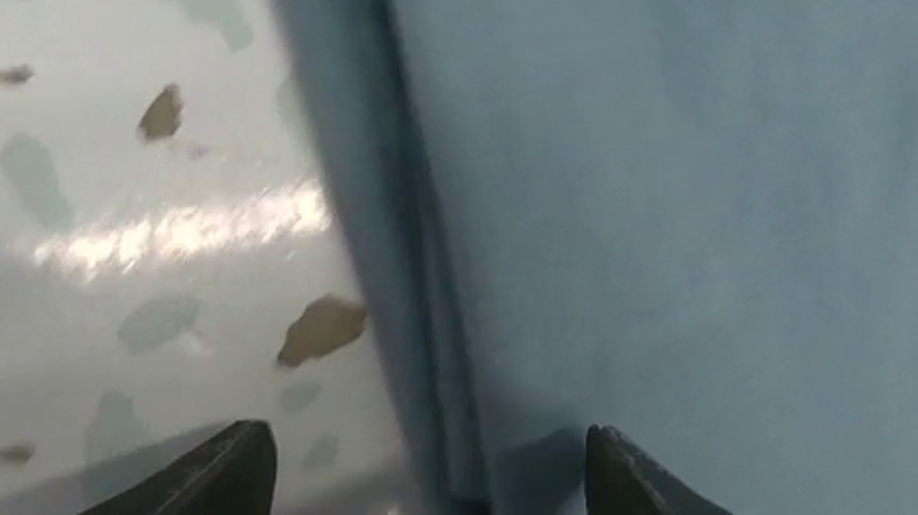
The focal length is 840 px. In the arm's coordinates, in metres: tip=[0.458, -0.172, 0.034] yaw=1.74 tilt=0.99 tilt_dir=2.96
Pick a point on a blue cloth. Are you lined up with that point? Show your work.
Blue cloth: pixel (727, 95)
Spot straight below the gripper: (379, 435)
Gap right in the picture ≈ 0.082 m
Gap up in the picture ≈ 0.078 m
Picture right, in the arm's axes = (cos(yaw), sin(yaw)) = (cos(1.74), sin(1.74)) = (-0.168, 0.986)
Picture up, in the arm's axes = (-sin(yaw), cos(yaw)) = (-0.986, -0.168)
Move = gap right × picture right + gap up × picture up = 0.082 × (-0.168, 0.986) + 0.078 × (-0.986, -0.168) = (-0.091, 0.068) m
Goal = tip + move = (0.458, -0.172) + (-0.091, 0.068) = (0.367, -0.104) m
Distance to move = √((-0.091)² + 0.068²) = 0.114 m
Lined up (within 0.02 m)? 0.114 ≥ 0.02, so no
